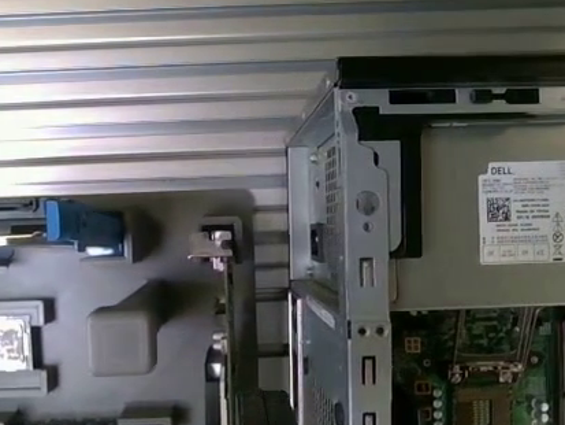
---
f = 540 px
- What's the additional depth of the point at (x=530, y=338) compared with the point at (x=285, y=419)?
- 23.3 centimeters
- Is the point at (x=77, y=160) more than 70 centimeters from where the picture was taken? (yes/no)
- no
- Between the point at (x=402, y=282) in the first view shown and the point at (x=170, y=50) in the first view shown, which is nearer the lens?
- the point at (x=402, y=282) in the first view shown
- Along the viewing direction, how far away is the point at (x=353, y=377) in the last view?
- 21.0 centimeters
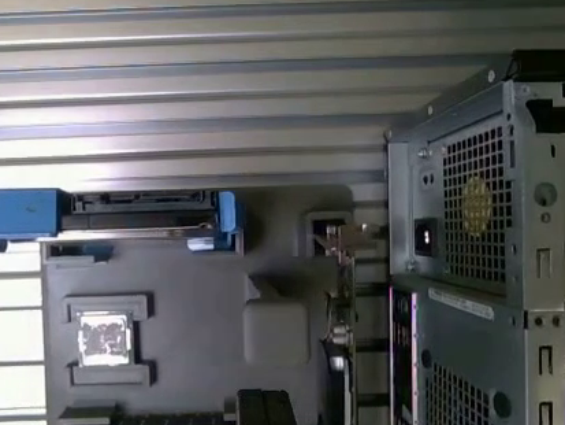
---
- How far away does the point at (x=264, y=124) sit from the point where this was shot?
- 38.4 centimeters
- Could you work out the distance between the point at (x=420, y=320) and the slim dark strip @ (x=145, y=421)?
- 19.1 centimeters
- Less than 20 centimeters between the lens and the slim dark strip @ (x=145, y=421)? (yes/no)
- no
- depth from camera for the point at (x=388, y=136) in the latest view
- 38.1 centimeters
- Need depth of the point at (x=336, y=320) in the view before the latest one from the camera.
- 22.8 centimeters
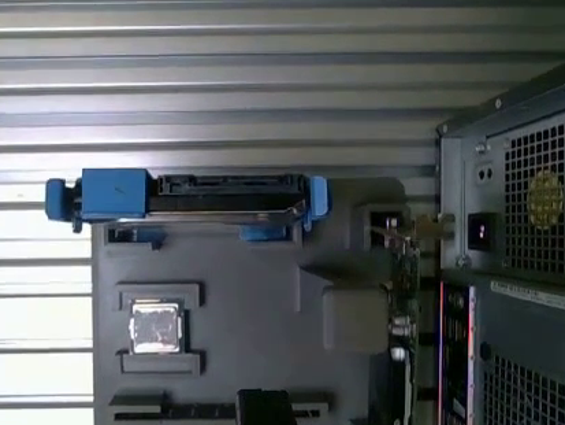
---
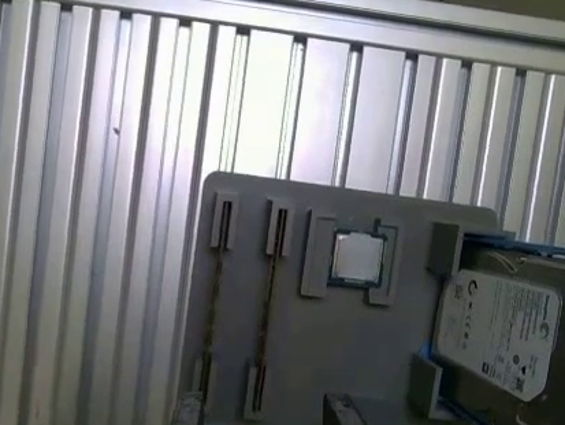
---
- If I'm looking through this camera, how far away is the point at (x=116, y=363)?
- 36.1 centimeters
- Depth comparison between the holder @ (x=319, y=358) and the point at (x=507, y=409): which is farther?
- the holder @ (x=319, y=358)
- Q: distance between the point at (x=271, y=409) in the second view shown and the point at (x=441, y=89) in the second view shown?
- 31.2 centimeters
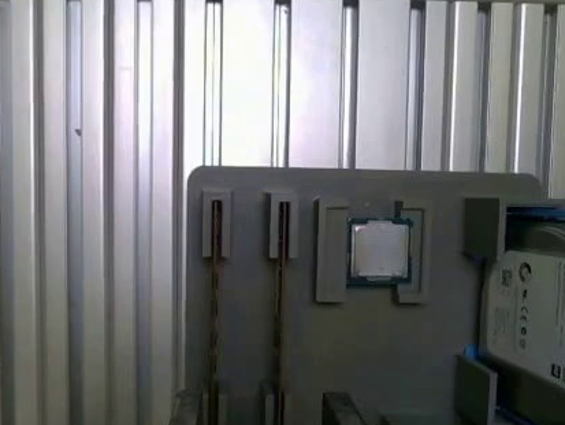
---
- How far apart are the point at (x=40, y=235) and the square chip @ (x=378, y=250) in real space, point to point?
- 19.2 centimeters
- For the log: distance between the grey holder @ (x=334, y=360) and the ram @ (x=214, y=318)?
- 7.5 centimeters
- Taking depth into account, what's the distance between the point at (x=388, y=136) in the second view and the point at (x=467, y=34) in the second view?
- 9.6 centimeters
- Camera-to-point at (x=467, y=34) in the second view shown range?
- 40.1 centimeters
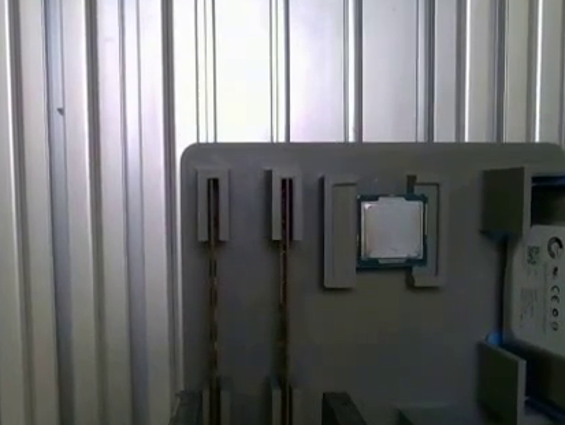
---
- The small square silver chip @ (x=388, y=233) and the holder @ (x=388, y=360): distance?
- 7.0 centimeters
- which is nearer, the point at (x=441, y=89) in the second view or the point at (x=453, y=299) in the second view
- the point at (x=453, y=299) in the second view
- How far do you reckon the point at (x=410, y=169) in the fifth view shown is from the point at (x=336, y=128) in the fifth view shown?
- 5.0 centimeters
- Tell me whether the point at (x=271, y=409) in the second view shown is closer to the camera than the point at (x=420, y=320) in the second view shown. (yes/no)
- yes
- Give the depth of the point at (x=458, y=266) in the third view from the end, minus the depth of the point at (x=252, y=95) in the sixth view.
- 7.5 centimeters
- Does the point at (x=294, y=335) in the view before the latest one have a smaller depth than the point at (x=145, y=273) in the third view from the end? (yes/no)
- yes
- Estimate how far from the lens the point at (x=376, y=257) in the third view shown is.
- 38.2 centimeters
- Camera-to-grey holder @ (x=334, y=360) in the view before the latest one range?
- 31.6 centimeters
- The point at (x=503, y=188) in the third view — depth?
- 33.3 centimeters
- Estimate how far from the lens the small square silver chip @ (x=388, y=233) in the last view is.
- 28.3 centimeters
